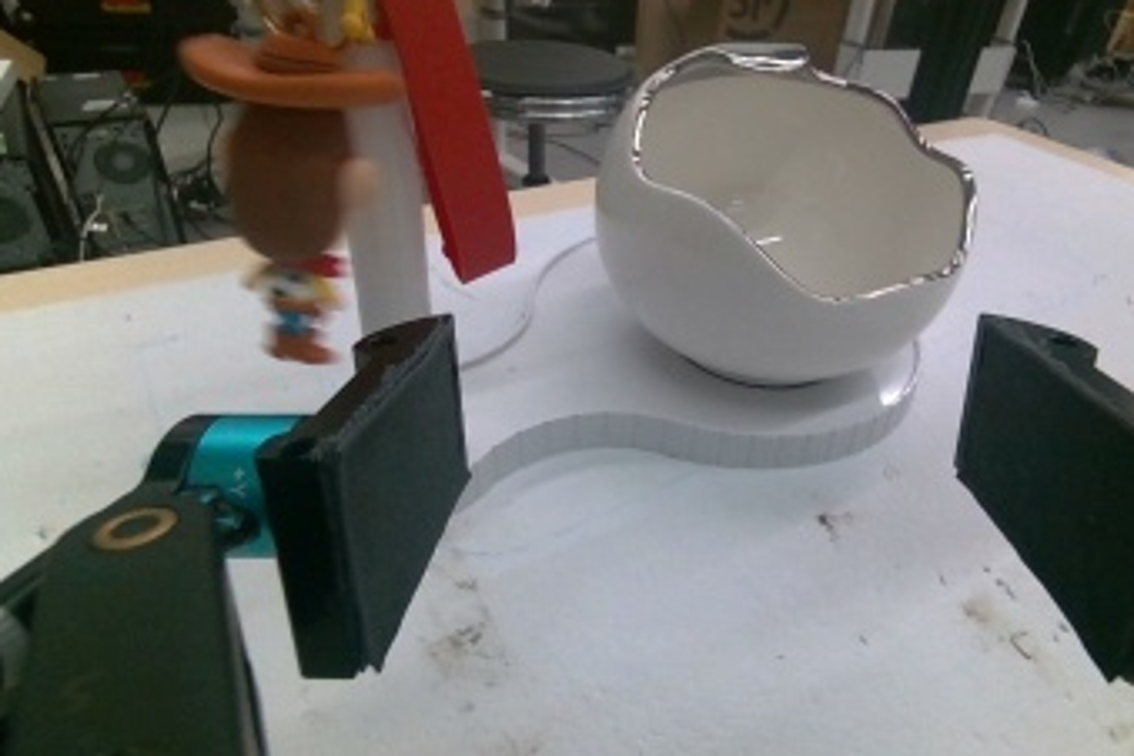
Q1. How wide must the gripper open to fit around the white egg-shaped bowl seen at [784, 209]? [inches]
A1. Best guess: 4.8 inches.

